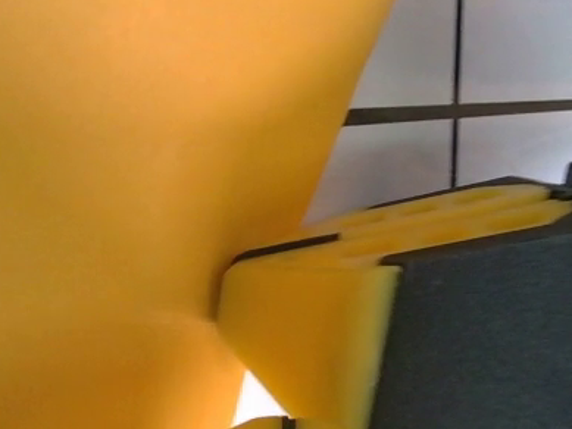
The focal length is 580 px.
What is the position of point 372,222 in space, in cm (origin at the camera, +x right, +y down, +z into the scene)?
(1.8, 0.2, 11.9)

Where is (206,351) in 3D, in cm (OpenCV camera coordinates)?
(-1.6, 2.8, 11.6)

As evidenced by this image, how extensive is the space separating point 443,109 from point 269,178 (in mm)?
65

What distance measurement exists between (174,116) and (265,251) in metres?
0.031

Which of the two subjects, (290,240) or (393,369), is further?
(290,240)

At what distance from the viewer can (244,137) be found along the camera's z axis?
11.6 centimetres

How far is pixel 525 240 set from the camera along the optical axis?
83mm

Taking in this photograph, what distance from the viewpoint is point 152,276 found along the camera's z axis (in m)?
0.105

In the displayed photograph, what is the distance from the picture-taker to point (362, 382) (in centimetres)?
8.8

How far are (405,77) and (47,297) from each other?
0.327 ft

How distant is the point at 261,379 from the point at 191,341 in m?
0.017

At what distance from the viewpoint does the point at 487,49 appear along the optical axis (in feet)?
0.565

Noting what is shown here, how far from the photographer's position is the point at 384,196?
0.148 m

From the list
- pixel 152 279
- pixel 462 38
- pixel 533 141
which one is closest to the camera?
pixel 152 279

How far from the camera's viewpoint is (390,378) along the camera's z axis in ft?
0.287

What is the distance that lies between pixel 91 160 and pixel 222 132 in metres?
0.027

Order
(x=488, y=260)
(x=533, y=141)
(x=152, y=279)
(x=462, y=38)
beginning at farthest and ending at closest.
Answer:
(x=533, y=141), (x=462, y=38), (x=152, y=279), (x=488, y=260)

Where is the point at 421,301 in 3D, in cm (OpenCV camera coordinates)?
(2.0, 1.3, 8.5)

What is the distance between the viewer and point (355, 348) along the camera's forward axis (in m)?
0.088

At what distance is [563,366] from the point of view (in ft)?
0.282

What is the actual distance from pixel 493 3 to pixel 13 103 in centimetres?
14.0

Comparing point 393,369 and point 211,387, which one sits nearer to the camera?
point 393,369

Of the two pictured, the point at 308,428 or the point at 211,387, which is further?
the point at 211,387
